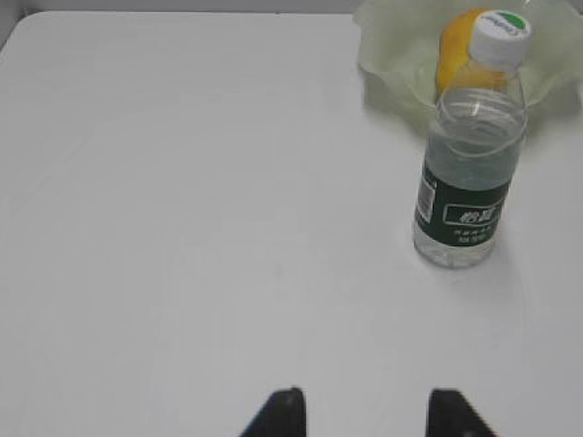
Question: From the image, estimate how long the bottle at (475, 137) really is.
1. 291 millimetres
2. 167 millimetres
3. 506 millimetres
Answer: 2

